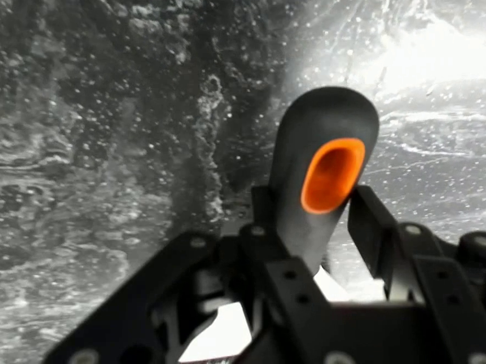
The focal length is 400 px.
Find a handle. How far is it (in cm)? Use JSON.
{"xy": [329, 125], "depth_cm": 13.4}
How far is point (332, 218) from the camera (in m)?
0.160
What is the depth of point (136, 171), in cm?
21.6
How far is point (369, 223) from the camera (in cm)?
14.1
